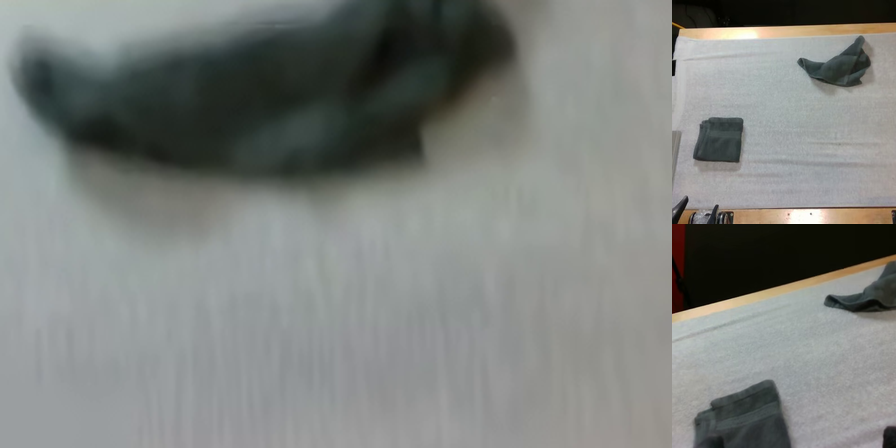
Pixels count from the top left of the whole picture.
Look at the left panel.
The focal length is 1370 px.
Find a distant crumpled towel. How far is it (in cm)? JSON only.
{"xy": [278, 84], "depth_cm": 65.3}
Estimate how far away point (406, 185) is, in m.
0.604
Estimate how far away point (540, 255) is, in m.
0.556
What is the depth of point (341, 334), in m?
0.525
